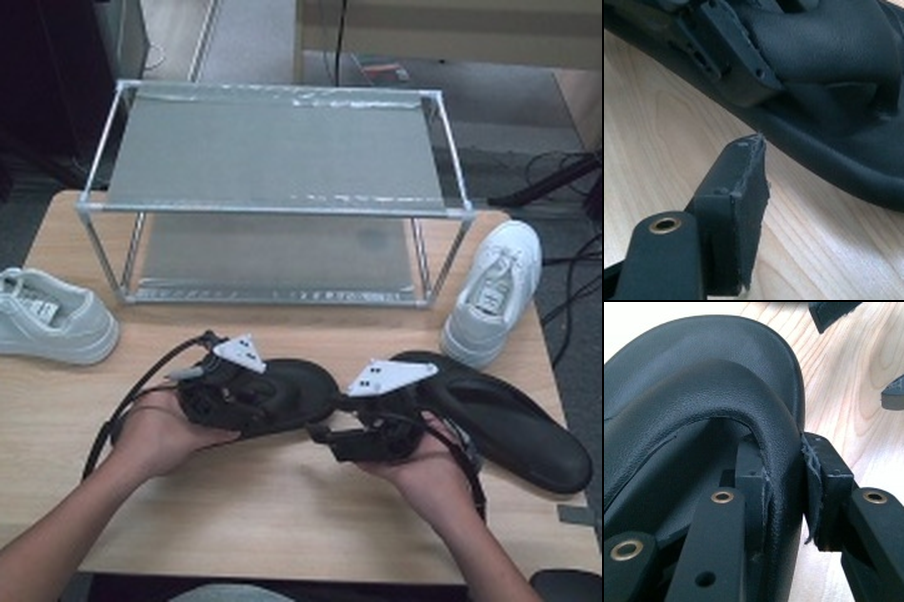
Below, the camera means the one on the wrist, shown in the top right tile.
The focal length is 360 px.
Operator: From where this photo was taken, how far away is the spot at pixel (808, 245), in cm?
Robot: 15.8 cm
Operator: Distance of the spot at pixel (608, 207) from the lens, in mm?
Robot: 199 mm
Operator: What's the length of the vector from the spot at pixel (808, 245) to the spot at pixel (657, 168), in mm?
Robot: 94 mm
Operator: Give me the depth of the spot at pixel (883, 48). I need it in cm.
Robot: 13.3 cm
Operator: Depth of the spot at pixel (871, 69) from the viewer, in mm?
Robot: 133 mm
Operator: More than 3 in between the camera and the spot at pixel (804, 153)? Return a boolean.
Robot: True
